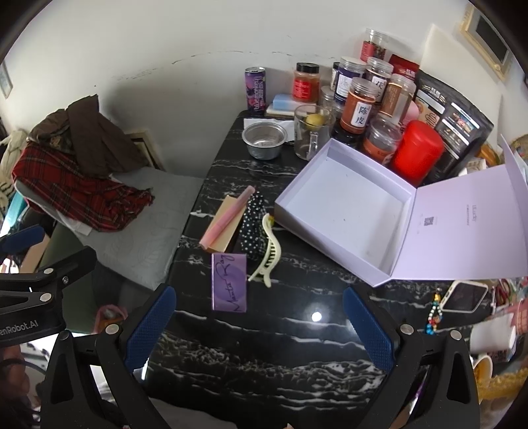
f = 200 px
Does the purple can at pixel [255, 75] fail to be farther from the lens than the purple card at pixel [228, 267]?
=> no
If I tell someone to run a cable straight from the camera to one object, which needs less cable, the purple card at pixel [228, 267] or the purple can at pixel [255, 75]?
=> the purple card
